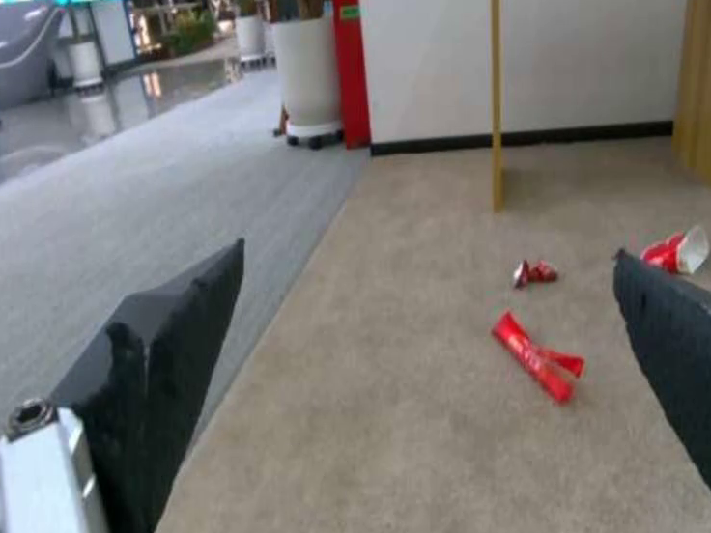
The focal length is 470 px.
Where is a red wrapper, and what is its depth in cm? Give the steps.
Pixel: (507, 331)
Endpoints: (499, 321), (569, 398)
Apparent size = √((569 − 499)² + (398 − 321)²) = 104 px
True size ≈ 20.3 cm
Depth = focal length × true size / apparent size = 470 × 20.3 / 104 = 91.7 cm
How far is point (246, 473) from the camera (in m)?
0.785
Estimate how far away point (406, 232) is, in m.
1.453
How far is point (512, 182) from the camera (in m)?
1.670
